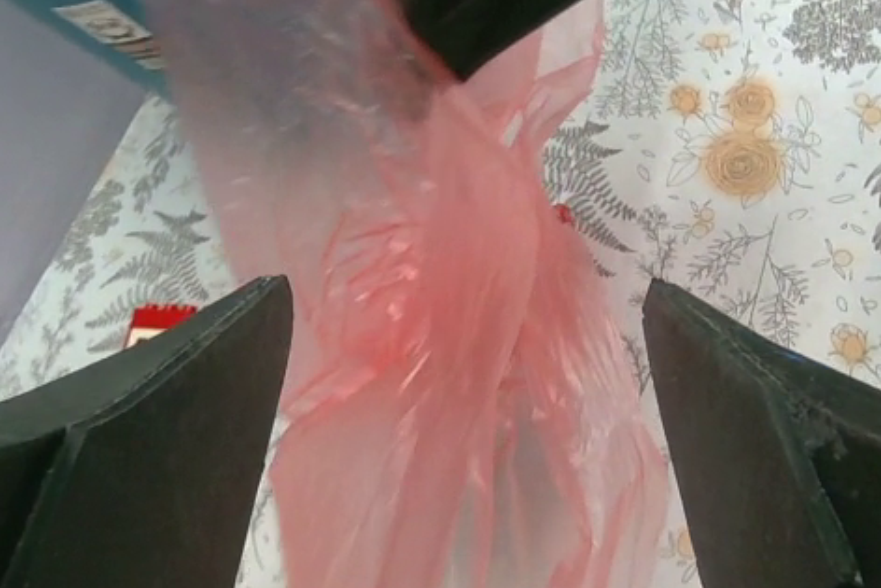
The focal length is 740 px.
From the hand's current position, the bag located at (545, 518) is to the right.
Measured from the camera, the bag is 38.7 cm away.
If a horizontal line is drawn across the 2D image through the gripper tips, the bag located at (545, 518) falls below it.
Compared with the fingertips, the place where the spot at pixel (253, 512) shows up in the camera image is lower.
